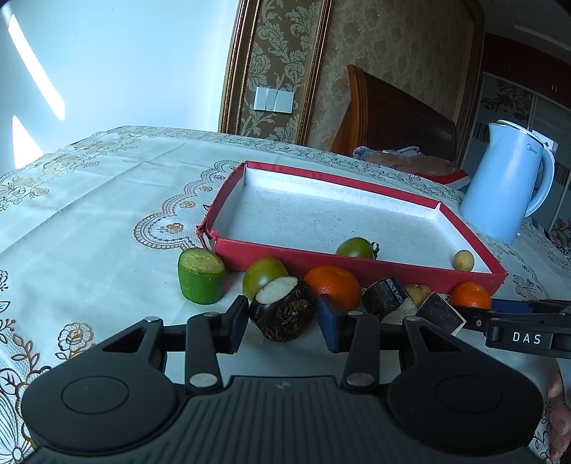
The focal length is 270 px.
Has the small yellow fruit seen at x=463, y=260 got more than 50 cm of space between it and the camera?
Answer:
nope
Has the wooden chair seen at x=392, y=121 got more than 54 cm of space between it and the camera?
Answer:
yep
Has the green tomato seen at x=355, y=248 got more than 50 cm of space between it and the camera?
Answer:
nope
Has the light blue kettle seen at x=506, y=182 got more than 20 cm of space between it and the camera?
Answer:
yep
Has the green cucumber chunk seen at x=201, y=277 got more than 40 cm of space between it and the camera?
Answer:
nope
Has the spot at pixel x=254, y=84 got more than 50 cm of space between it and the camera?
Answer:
yep
